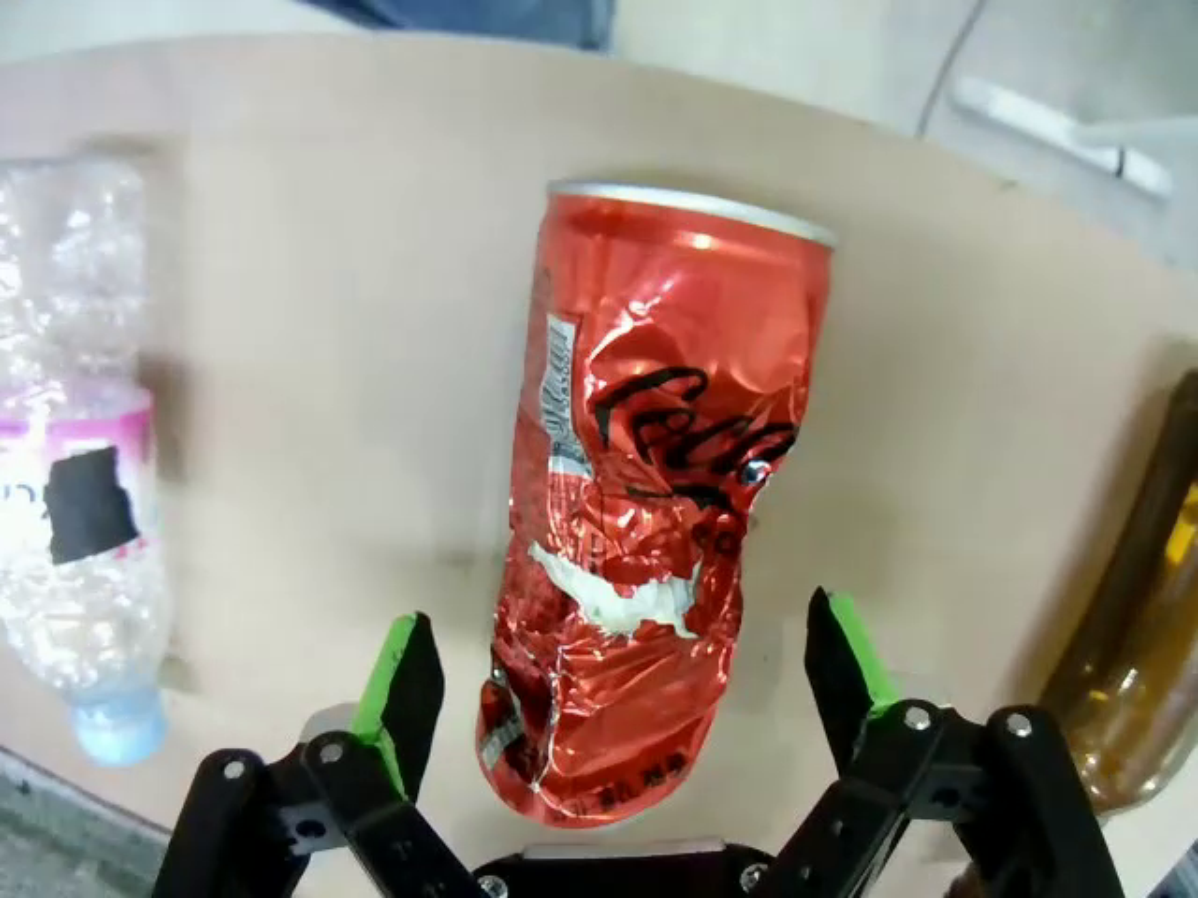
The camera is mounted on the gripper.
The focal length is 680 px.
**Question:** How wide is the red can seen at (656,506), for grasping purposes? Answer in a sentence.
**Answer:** Measured across, the red can seen at (656,506) comes to 4.2 centimetres.

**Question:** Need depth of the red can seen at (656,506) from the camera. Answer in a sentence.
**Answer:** The red can seen at (656,506) has a depth from the camera of 10.7 centimetres.

